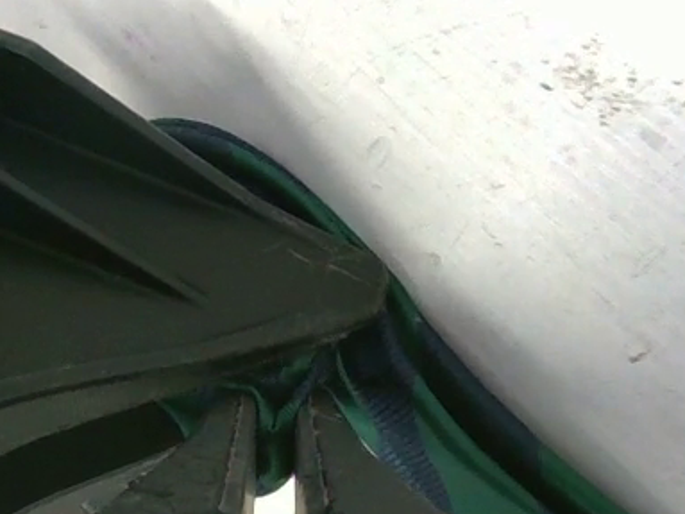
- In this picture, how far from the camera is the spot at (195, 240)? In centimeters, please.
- 13.5 centimeters.
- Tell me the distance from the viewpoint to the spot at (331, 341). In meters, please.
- 0.138 meters.
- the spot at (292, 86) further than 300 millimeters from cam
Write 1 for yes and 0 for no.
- 0
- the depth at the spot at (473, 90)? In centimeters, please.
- 11.9 centimeters.
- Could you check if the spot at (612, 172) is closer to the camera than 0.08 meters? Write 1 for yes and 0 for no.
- 0
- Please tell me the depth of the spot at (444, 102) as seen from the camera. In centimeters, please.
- 12.4 centimeters.
